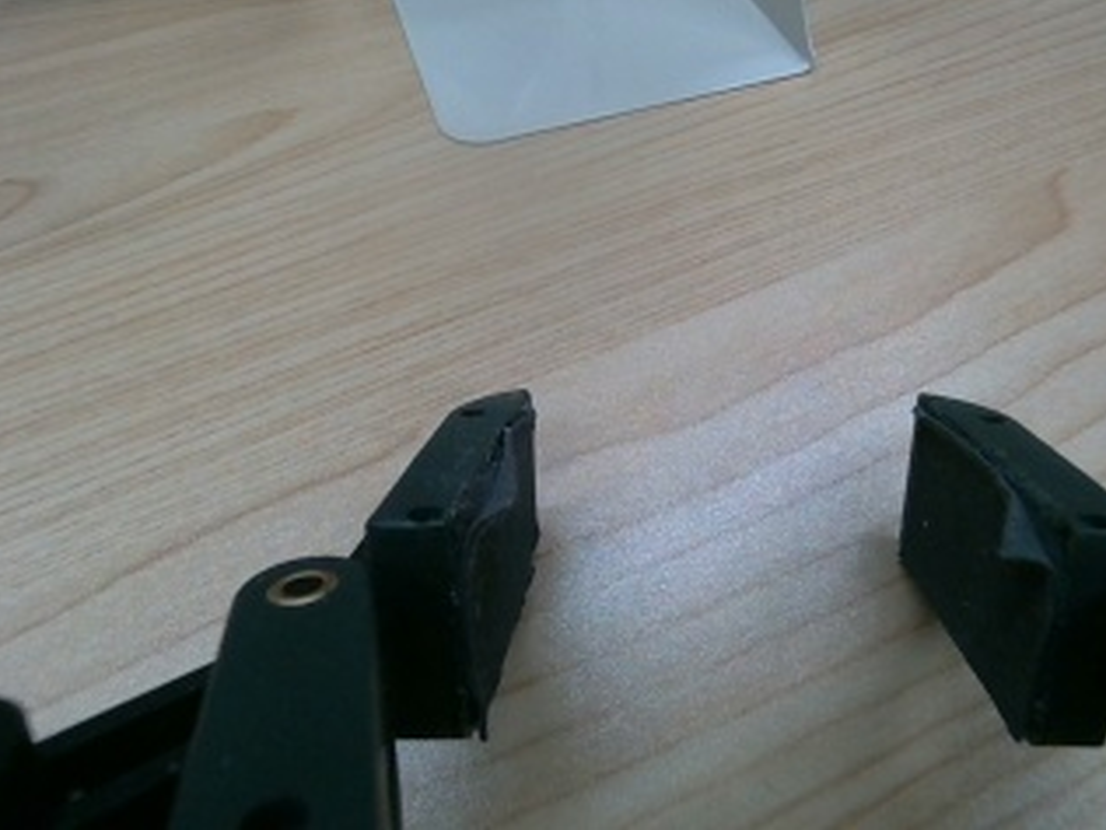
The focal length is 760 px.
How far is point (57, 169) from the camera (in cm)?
15.3
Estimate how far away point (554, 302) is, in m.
0.133
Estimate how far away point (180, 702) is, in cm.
6.2
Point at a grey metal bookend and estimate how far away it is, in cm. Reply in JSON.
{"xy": [537, 57], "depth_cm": 17.6}
